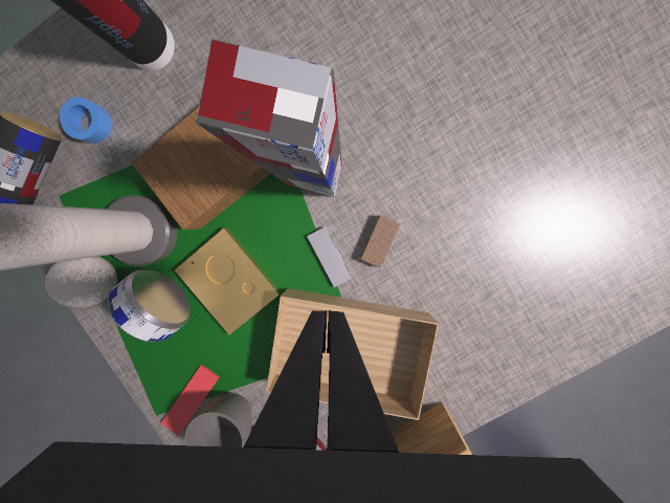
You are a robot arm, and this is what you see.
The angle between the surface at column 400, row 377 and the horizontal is 0°.
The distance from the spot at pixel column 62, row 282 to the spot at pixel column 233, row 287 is 18.3 centimetres.
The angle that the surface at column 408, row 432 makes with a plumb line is 0°.
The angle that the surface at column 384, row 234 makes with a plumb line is 90°.
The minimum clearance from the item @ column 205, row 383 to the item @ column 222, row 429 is 1.5 centimetres.
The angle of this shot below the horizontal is 84°.
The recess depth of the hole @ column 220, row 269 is 0.4 centimetres.
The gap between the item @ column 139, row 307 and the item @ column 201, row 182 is 7.0 centimetres.
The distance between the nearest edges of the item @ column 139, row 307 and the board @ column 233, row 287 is 1.2 centimetres.
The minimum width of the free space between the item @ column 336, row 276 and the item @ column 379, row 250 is 2.1 centimetres.
